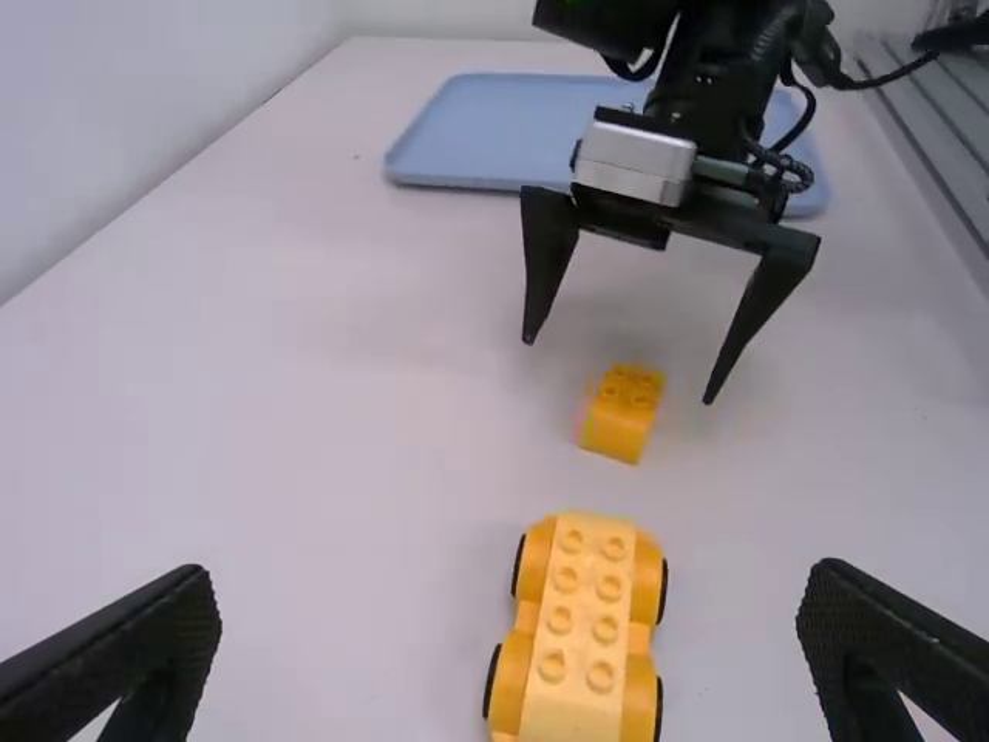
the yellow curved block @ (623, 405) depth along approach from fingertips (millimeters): 199
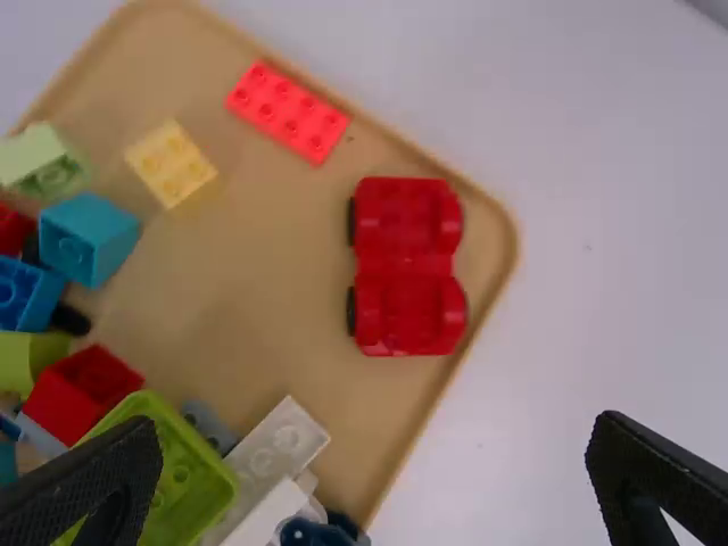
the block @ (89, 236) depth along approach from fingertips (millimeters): 126
